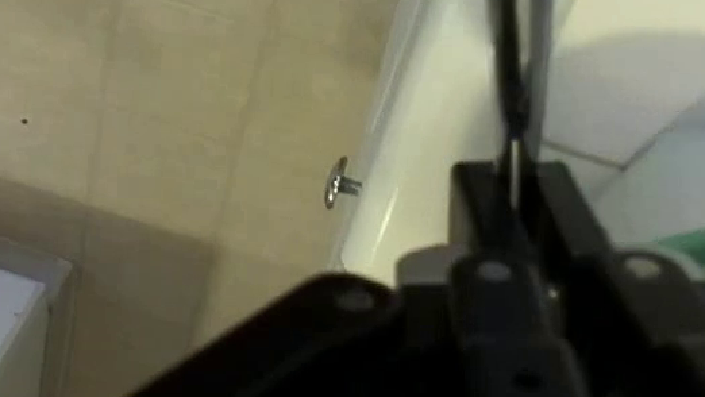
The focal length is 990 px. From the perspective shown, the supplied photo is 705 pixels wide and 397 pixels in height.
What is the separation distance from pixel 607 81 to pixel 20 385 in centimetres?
164.9

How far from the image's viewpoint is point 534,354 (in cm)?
10.4

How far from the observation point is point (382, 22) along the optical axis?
4.726 feet

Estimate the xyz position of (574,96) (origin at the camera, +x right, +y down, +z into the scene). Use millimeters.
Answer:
(77, -36, 342)

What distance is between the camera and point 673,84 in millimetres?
333

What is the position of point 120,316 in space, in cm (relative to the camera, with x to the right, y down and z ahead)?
(-45.5, 22.9, 196.6)

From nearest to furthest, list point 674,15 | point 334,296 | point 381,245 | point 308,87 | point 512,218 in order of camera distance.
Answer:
point 334,296, point 512,218, point 674,15, point 381,245, point 308,87

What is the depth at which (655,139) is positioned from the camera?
0.348 meters

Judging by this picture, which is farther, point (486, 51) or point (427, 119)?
point (427, 119)

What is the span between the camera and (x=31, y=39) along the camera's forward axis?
155.6cm

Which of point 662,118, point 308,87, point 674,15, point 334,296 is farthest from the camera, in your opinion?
point 308,87

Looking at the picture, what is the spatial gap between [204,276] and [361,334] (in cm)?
176.6

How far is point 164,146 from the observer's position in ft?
5.452

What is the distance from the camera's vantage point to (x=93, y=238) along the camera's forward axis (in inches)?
72.11

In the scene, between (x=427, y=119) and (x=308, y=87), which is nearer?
(x=427, y=119)

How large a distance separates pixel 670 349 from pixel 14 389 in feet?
5.881

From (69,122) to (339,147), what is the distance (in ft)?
1.513

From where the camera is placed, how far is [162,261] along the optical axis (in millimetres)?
1845

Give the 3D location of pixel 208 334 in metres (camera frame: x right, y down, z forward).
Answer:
(-0.280, 0.261, 1.956)

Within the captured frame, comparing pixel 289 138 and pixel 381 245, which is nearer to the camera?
pixel 381 245

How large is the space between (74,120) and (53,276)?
335 millimetres

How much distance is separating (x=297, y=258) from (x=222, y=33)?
476 millimetres

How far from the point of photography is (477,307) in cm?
12.1
